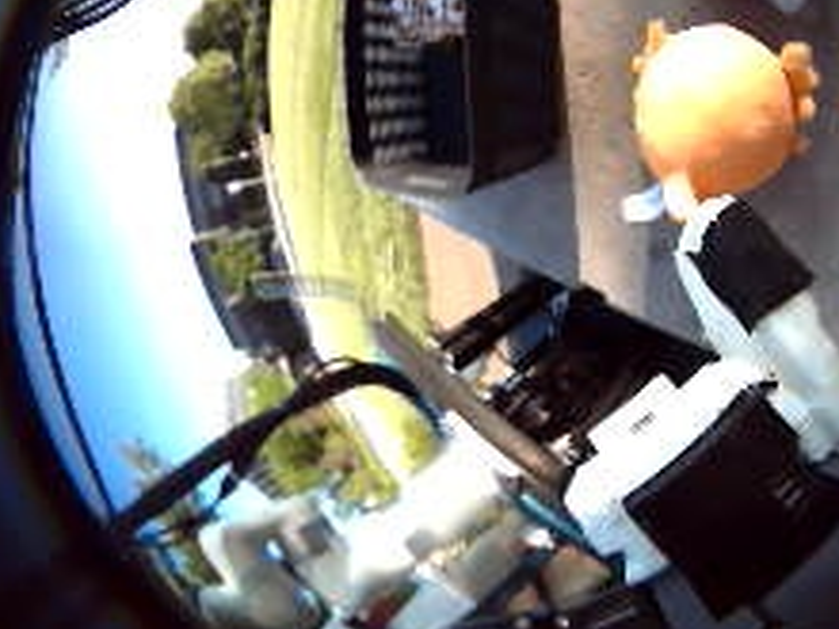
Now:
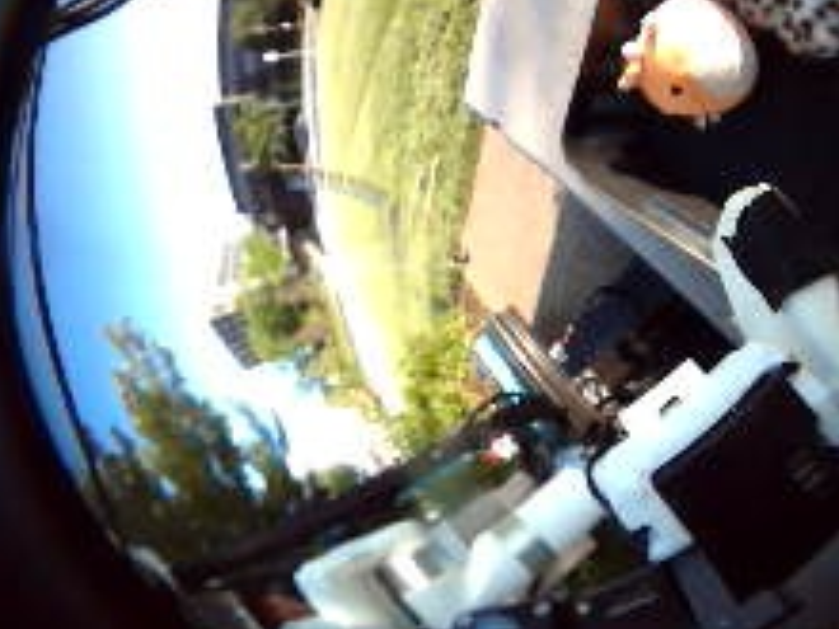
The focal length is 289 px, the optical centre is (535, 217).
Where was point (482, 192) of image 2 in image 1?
[434, 261]
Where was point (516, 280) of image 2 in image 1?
hidden
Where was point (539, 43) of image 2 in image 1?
hidden
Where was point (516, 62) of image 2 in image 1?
hidden
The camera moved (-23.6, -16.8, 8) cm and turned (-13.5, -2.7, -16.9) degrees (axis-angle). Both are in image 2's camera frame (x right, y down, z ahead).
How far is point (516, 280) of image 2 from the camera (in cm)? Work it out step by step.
Same point in image 1: hidden, so can't triangulate
Depth ~ 168.6 cm
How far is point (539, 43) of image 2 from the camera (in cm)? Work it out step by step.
Same point in image 1: hidden, so can't triangulate
Depth ~ 45.1 cm
